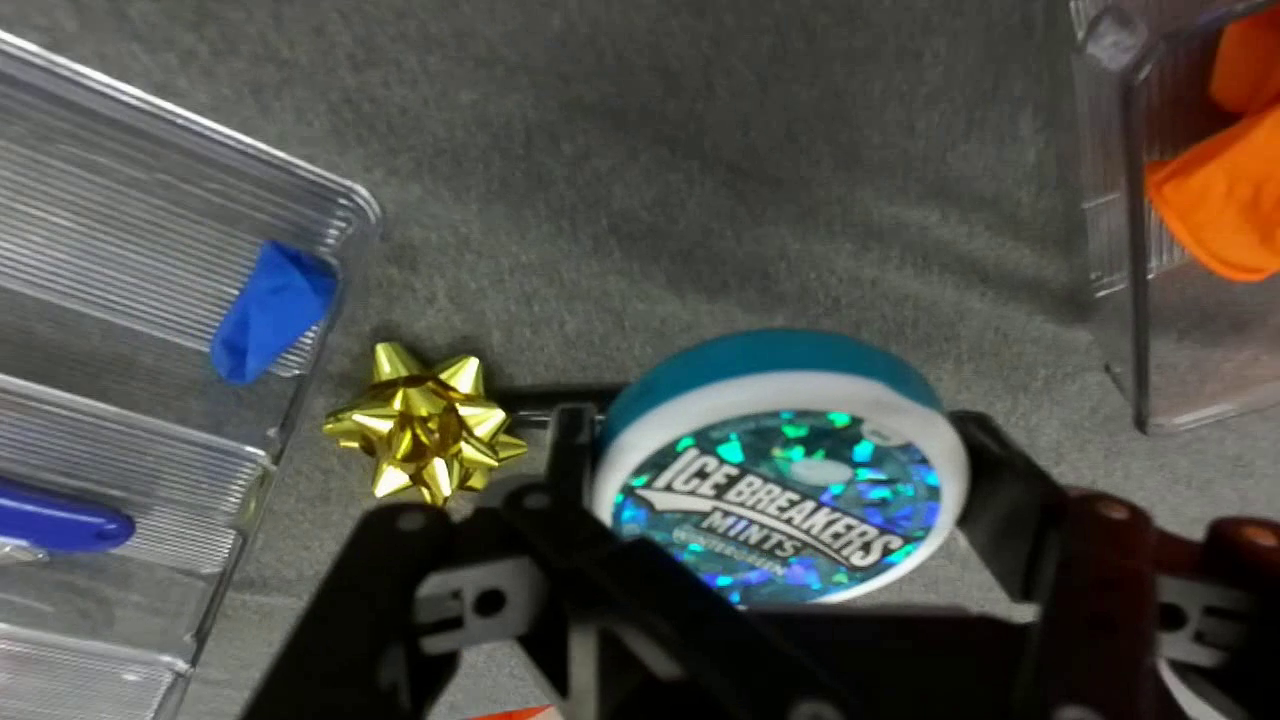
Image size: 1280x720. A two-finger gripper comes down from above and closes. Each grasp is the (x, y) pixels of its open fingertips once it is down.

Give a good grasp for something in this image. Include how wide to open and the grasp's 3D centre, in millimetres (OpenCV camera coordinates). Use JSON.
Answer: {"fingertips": [[340, 362], [530, 467]], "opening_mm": 83, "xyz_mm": [-73, 20, 270]}

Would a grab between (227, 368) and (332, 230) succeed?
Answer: Yes

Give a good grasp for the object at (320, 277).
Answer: [[204, 269], [341, 335]]

